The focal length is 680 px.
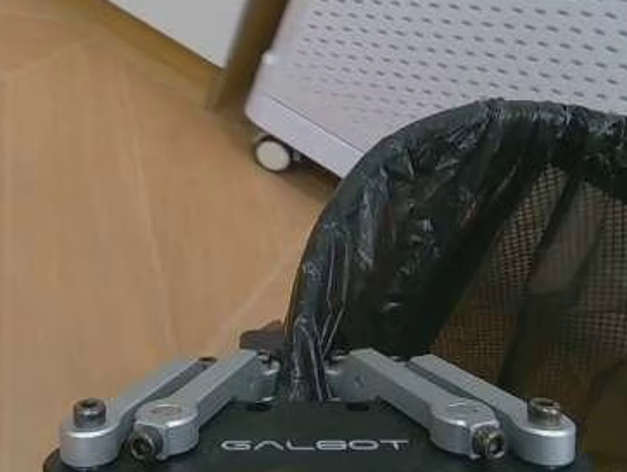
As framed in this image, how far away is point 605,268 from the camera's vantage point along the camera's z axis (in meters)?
0.26

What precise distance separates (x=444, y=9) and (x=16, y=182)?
0.45 meters

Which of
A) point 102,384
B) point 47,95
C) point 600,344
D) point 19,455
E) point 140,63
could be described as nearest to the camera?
point 600,344

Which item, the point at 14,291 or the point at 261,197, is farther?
the point at 261,197

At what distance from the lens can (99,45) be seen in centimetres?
87.2

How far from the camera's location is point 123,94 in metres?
0.82

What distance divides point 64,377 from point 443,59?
444mm

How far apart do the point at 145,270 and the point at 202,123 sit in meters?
0.26

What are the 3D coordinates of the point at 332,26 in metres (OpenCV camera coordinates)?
(0.019, -0.211, 0.678)

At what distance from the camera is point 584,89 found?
61.4 centimetres

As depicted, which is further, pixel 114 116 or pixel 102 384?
pixel 114 116

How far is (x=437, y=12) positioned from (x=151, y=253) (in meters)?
0.36

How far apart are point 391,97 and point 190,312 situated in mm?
293

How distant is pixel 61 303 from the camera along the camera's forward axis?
0.59 metres

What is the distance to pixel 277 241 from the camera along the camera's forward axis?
0.74m

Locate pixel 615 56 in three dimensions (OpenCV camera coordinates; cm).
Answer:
(25.6, -15.4, 58.9)

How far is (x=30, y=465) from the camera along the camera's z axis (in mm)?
488

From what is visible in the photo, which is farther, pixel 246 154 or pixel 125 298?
pixel 246 154

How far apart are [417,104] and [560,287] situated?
44.8 centimetres

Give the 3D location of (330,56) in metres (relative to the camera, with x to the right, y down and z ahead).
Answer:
(0.017, -0.186, 0.697)

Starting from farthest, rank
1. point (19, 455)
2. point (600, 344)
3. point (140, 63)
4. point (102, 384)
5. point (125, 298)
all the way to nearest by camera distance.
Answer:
point (140, 63), point (125, 298), point (102, 384), point (19, 455), point (600, 344)

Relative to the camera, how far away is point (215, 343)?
62.1cm

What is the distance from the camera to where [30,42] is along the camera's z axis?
2.704ft
